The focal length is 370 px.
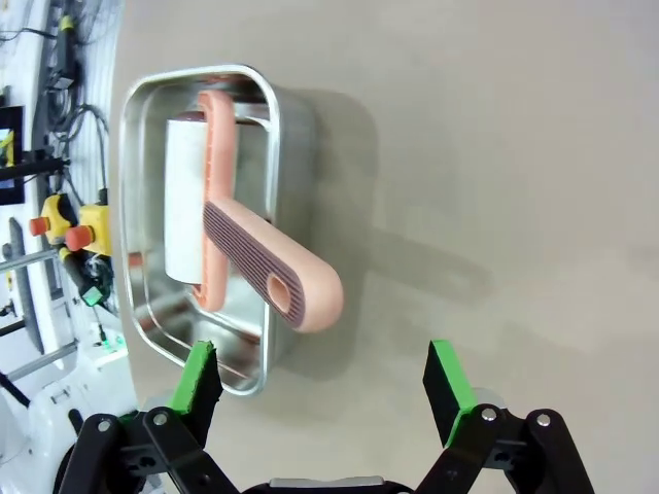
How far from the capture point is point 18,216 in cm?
76.3

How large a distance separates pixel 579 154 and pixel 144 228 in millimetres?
273

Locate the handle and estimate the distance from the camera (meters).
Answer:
(269, 279), 0.130 meters

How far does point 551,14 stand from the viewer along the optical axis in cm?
13.6

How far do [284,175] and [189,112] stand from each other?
0.084 meters

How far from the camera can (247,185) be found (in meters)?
0.241

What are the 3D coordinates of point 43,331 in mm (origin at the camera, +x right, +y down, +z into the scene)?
(-825, 228, 827)

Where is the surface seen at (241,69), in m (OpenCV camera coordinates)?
(-0.042, -0.086, 0.157)

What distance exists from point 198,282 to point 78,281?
54.2 centimetres

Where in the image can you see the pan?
(169,314)

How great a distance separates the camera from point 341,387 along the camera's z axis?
24.8 cm

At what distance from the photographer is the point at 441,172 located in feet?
0.607

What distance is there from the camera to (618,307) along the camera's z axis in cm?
15.4

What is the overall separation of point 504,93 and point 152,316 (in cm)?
27.2

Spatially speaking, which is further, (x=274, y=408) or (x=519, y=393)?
(x=274, y=408)

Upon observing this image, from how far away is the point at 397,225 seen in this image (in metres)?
0.203

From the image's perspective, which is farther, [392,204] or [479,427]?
[392,204]

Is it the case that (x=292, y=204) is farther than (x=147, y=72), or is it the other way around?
(x=147, y=72)

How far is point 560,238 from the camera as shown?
0.537ft
